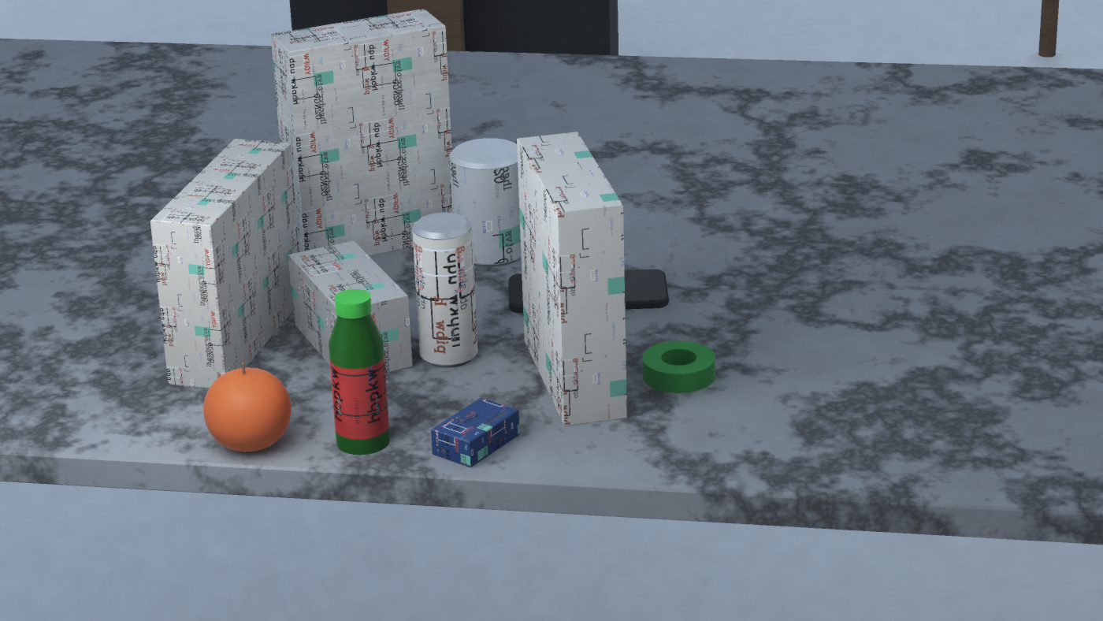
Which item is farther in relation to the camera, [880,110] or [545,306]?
[880,110]

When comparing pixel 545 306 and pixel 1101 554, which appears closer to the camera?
pixel 545 306

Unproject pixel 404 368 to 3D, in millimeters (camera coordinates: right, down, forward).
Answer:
(-133, 53, 2200)

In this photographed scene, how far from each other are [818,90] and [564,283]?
85.4 centimetres

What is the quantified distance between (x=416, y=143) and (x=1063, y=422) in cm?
70.5

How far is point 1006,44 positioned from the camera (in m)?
5.434

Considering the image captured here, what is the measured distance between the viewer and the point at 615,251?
2032 mm

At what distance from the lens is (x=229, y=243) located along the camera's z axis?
214.6 cm

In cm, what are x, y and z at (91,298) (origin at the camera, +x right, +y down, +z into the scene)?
(-44.6, -1.2, 235.4)

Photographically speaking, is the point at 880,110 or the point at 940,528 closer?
the point at 940,528

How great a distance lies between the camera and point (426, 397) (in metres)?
2.149

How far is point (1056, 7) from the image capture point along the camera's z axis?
400.6cm

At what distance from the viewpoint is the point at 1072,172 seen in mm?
2563

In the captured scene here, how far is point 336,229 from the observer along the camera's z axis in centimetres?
239.6

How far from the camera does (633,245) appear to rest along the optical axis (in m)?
2.428

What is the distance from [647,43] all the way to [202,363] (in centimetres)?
344.6

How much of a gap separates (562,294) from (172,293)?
0.359 metres
